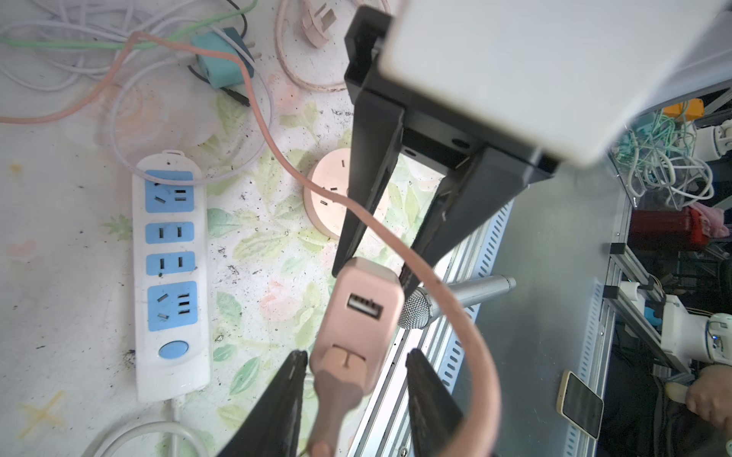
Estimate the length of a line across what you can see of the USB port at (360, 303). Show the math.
Real span ≈ 1.2 cm
Opposite edges: (349, 298), (381, 313)
Apparent span = √((381 − 349)² + (313 − 298)²) = 35 px
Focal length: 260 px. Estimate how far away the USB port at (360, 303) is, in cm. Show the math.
Distance from the camera = focal length × real span / apparent span = 260 × 1.2 / 35 = 8.9 cm
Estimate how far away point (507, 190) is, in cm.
9.5
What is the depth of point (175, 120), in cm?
25.2
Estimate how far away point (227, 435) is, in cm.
24.9
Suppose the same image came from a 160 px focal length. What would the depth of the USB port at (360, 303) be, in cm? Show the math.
Distance from the camera = focal length × real span / apparent span = 160 × 1.2 / 35 = 5.5 cm
